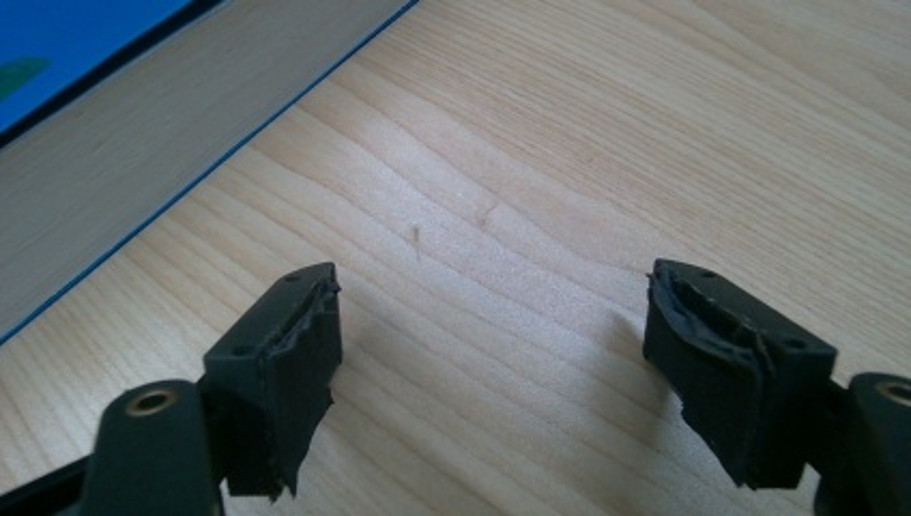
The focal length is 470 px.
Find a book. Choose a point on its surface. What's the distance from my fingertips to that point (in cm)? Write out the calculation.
Where the fingertips would meet: at (491, 293), depth: about 11.2 cm
Book: at (108, 160), depth: about 10.3 cm
Ahead = object depth - fingertip depth = 10.3 - 11.2 = -0.9 cm
Right of the fingertips: about -8.6 cm
Down from the fingertips: about -3.0 cm
Distance = sqrt(ahead^2 + right^2 + down^2) = sqrt((-0.9)^2 + (-8.6)^2 + (-3.0)^2) = 9.2 cm
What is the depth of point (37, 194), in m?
0.10
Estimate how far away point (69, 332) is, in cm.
10.6
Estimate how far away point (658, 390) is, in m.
0.10
